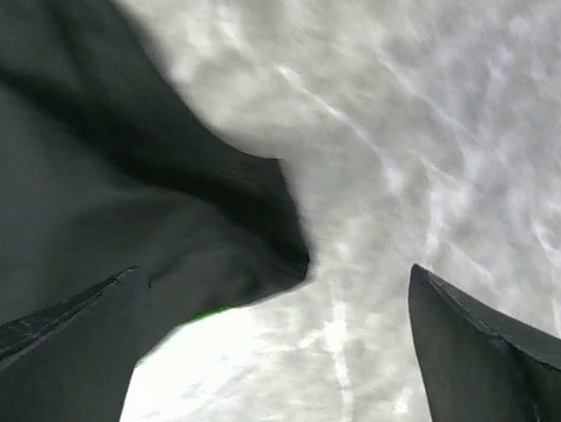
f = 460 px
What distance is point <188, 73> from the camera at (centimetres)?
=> 21.8 cm
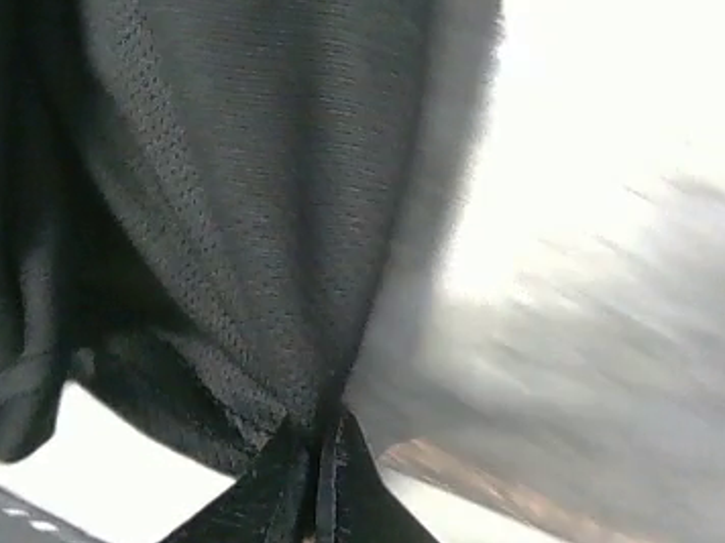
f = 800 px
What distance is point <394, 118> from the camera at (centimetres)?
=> 11.0 cm
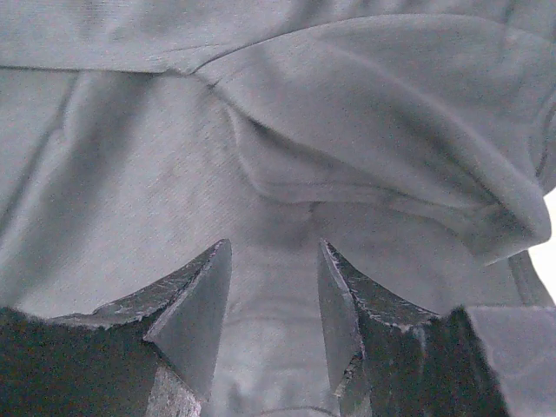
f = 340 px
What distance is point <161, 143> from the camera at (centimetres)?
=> 16.4 cm
